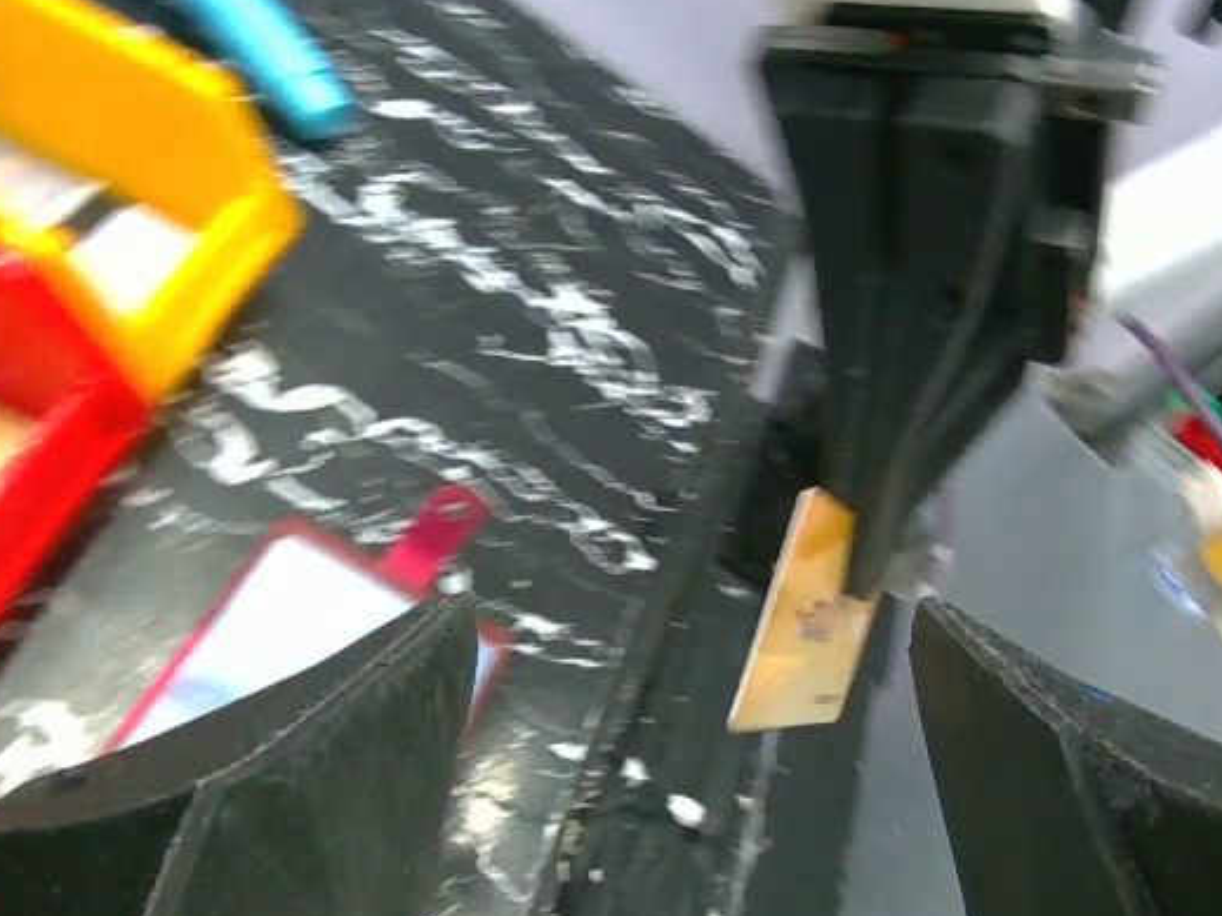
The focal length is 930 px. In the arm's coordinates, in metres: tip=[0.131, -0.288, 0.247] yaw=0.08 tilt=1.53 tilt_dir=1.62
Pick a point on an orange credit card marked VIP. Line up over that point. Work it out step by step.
Orange credit card marked VIP: at (811, 632)
Spot straight below the gripper: (333, 913)
Offset right in the image: about 0.058 m
Offset up in the image: about 0.034 m
Image right, in the arm's axes = (cos(yaw), sin(yaw)) = (cos(0.08), sin(0.08)) = (0.997, 0.080)
Image up, in the arm's axes = (-sin(yaw), cos(yaw)) = (-0.080, 0.997)
Move = offset right * image right + offset up * image up = 0.058 * (0.997, 0.080) + 0.034 * (-0.080, 0.997) = (0.055, 0.039) m
New position = tip + move = (0.131, -0.288) + (0.055, 0.039) = (0.186, -0.249) m
Length of the move = sqrt(0.055^2 + 0.039^2) = 0.067 m
Lined up already (within 0.02 m)? 0.067 >= 0.02, so no
